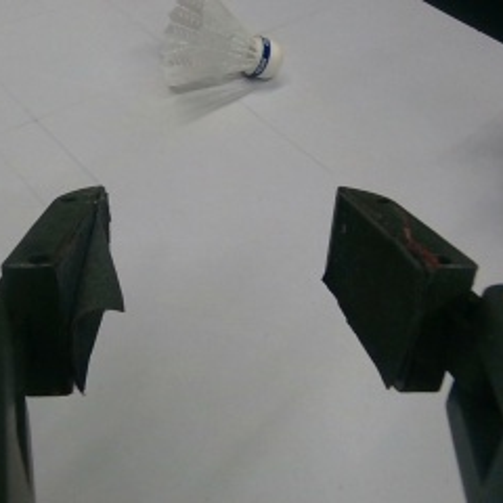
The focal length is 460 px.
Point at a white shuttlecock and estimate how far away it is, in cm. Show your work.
Position in the image: (214, 49)
Edges: (162, 46), (279, 46)
Size in pixels = 279 − 162 = 117 px
Actual size ≈ 8.0 cm
Distance from the camera = focal length × actual size ÷ size in pixels = 460 × 8.0 ÷ 117 = 31.5 cm
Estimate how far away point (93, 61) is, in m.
0.310
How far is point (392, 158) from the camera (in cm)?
29.7
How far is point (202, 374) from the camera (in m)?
0.191
